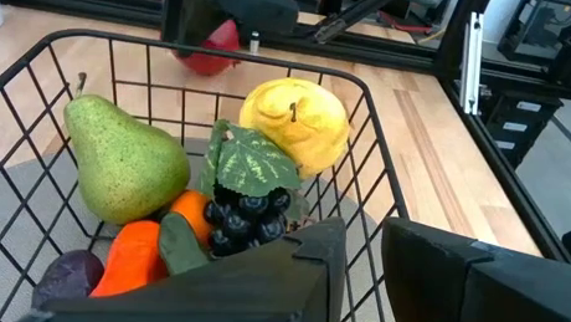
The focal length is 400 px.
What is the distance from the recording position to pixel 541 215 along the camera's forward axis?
0.409 metres

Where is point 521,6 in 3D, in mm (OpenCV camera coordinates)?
(1969, -1287, 3156)

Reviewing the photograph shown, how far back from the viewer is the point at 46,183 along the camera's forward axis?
0.355 meters

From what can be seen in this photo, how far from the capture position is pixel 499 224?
397 millimetres

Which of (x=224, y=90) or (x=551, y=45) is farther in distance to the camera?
(x=551, y=45)

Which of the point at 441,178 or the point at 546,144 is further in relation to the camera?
the point at 546,144

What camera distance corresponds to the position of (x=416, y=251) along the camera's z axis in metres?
0.079

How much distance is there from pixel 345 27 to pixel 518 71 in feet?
1.103

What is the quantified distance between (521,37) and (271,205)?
3685 millimetres

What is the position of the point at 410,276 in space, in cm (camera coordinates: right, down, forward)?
(2.5, 2.3, 7.9)

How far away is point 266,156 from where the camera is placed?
0.244m

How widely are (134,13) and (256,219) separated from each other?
18.94 inches

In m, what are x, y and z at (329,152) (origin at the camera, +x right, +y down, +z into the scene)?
(0.030, -0.006, 0.266)

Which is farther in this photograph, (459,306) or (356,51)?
(356,51)

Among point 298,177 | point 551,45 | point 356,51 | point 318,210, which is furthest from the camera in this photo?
point 551,45

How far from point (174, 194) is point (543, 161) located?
232.6cm

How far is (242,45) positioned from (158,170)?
381 millimetres

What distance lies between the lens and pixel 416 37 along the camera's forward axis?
2.454 feet

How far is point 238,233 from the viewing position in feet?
0.758

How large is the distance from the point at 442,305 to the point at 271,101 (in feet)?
0.704

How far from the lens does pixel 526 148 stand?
28.97 inches

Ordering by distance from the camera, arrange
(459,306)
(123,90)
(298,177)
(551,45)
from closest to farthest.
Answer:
(459,306) → (298,177) → (123,90) → (551,45)

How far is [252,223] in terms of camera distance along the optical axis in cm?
23.4
